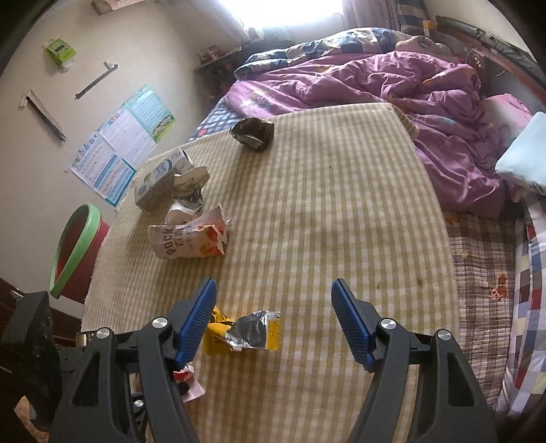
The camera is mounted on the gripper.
How far is the surface at (x=399, y=269) from the surface at (x=207, y=59), in centimetres?
319.0
please estimate depth for the surface at (x=341, y=265)
(Unit: centimetres)
16.7
Estimate the distance that separates the surface at (x=356, y=330) and the surface at (x=236, y=57). (Unit: centimetres)
297.4
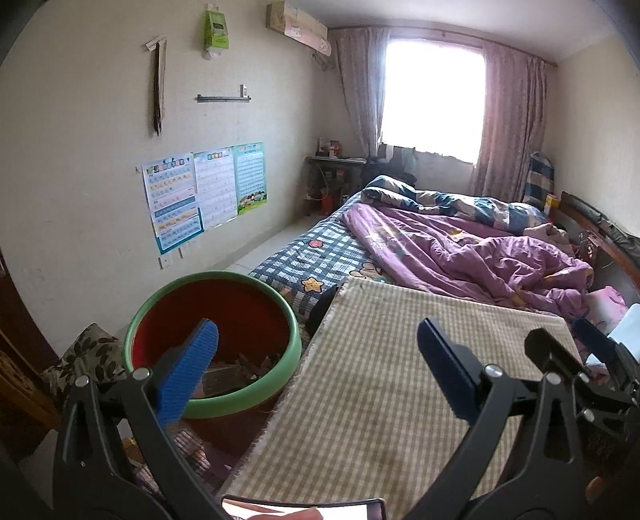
How far is the surface at (x=206, y=201) from the surface at (x=253, y=75), in centimetres?
112.2
please estimate depth for the surface at (x=420, y=363)
(Unit: centimetres)
30.4
Estimate the distance that separates the surface at (x=155, y=379) and the surface at (x=141, y=362). (Unit: centimetres)
27.8
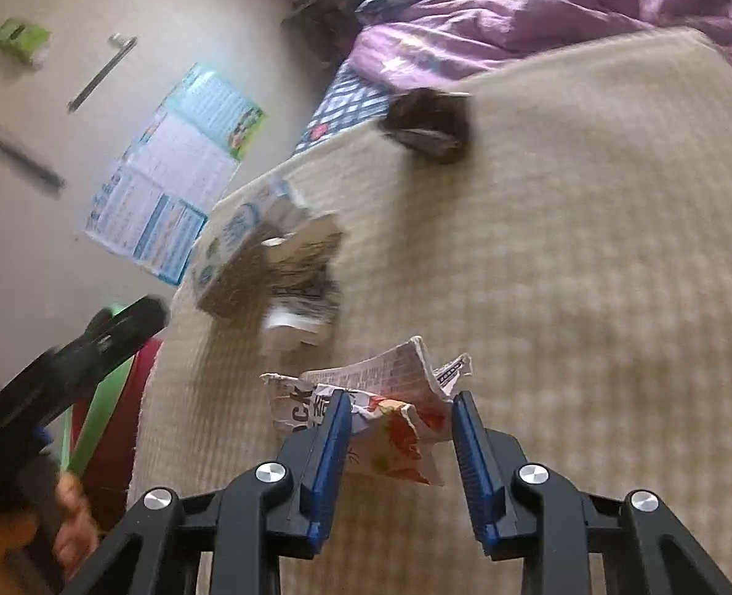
How far is the surface at (x=105, y=249) from the surface at (x=123, y=239), in centimetres?
9.9
please estimate depth for the surface at (x=471, y=266)
(Unit: centimetres)
18.4
Estimate the distance that separates the surface at (x=478, y=456) and the surface at (x=376, y=166). (Unit: centimetres)
23.5
